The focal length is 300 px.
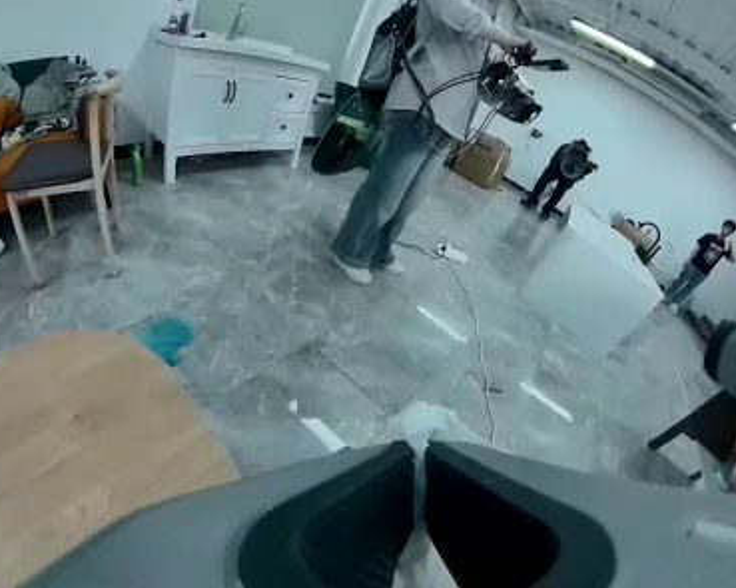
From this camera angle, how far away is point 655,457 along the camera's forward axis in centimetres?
104.5

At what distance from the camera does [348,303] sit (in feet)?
4.276

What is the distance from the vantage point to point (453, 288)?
5.445 feet

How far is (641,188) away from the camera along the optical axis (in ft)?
11.146

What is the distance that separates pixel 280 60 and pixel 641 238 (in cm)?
467.6

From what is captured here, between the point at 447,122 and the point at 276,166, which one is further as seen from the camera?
the point at 276,166

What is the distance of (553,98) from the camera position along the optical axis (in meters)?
3.742

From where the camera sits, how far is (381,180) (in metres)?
1.145

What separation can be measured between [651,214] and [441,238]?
13.746 feet

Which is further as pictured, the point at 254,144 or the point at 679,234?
the point at 679,234

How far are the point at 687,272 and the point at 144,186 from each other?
622.4 cm

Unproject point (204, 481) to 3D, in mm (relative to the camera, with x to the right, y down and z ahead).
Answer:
(-207, 228, 322)

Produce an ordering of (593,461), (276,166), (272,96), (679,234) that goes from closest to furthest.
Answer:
1. (593,461)
2. (272,96)
3. (276,166)
4. (679,234)

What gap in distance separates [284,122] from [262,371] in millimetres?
1709

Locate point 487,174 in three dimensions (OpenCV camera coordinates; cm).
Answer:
(158.5, -163.7, 368.9)

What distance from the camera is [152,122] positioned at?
147.1cm

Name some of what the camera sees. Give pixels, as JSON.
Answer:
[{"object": "white paper trash", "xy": [419, 437]}]

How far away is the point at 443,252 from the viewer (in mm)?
1883
